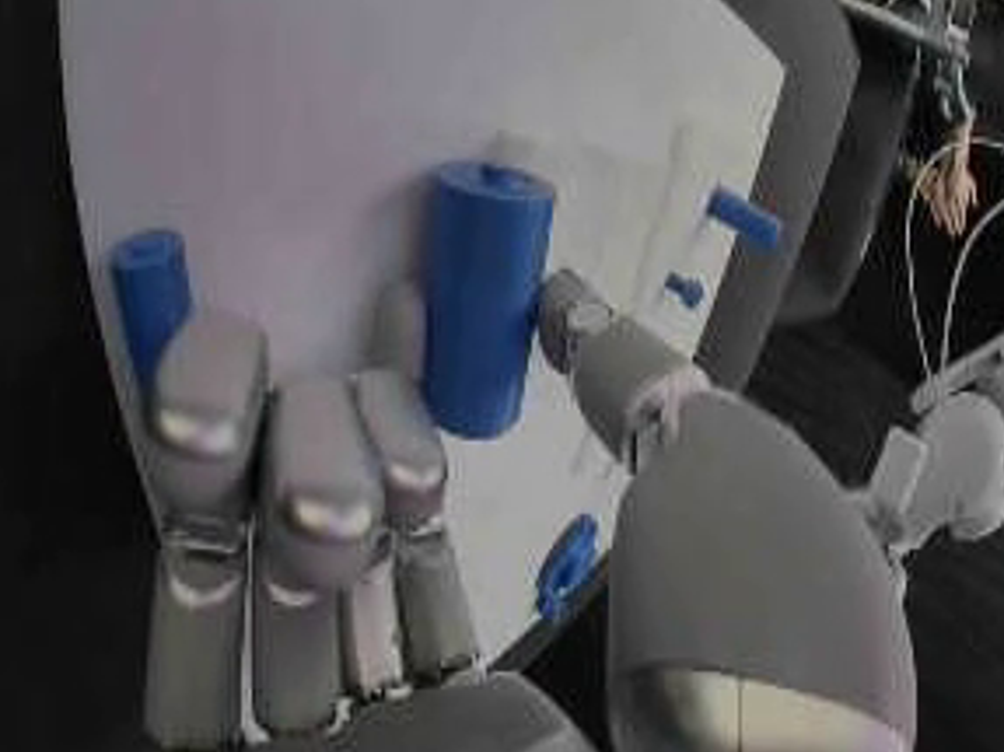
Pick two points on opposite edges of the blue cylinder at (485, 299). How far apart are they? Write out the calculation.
True size ≈ 2.9 cm
Edge pixels: (428, 294), (533, 305)
Size in the image = √((533 − 428)² + (305 − 294)²) = 106 px
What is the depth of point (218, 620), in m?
0.076
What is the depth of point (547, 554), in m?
0.333
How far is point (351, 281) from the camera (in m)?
0.123
